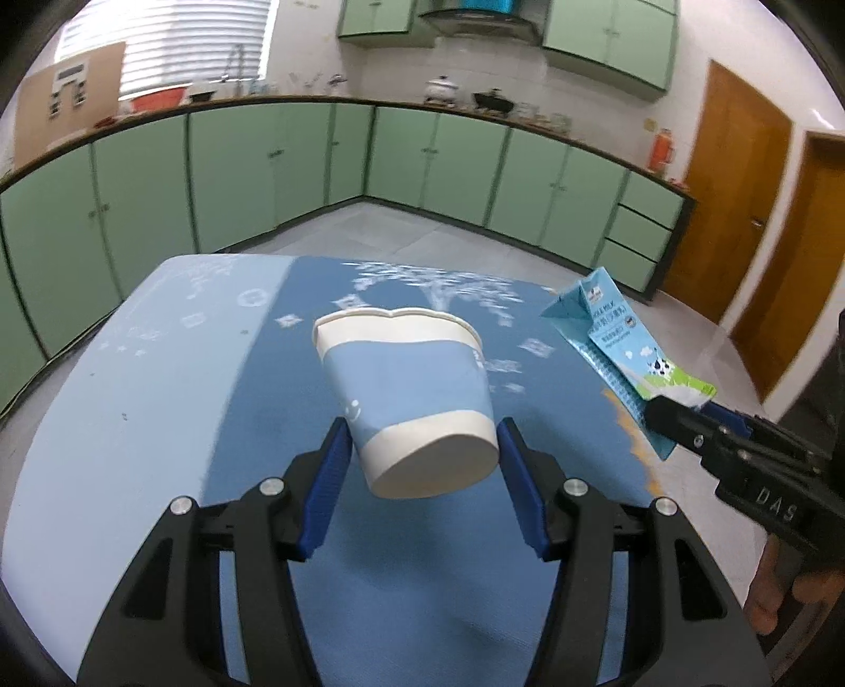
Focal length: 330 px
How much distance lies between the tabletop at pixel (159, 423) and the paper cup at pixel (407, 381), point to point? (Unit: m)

about 0.202 metres

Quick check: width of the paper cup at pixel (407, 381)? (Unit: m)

about 0.054 metres

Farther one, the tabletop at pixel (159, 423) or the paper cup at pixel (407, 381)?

the tabletop

